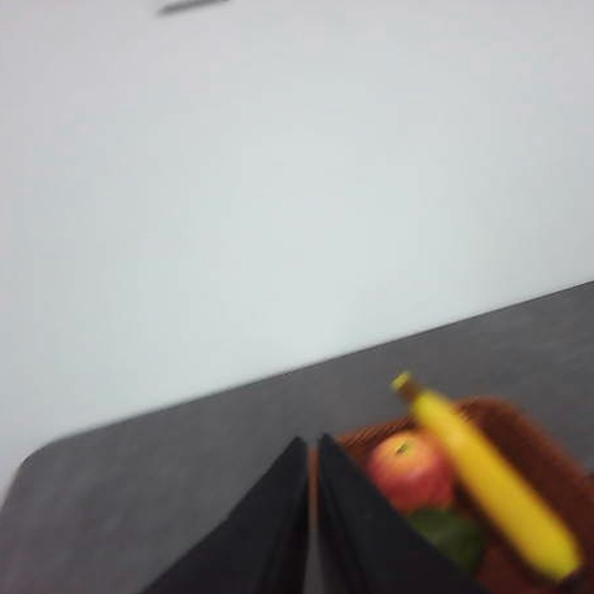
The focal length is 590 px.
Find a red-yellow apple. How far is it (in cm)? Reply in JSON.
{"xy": [409, 467], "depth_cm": 45.2}
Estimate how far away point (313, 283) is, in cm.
76.5
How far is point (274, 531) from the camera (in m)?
0.09
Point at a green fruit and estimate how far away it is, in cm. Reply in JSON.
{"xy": [454, 534], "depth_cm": 40.6}
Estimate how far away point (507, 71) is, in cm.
73.6
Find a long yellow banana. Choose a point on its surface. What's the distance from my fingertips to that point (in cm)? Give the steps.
Where the fingertips would meet: pixel (318, 453), depth ≈ 12.3 cm
Long yellow banana: pixel (506, 498), depth ≈ 43.4 cm
Forward = object depth − fingertip depth = 43.4 − 12.3 = 31.1 cm
Right of the fingertips ≈ 14.1 cm
Down from the fingertips ≈ 10.7 cm
Straight-line distance = √(forward² + right² + down²) = √(31.1² + 14.1² + 10.7²) = 35.8 cm
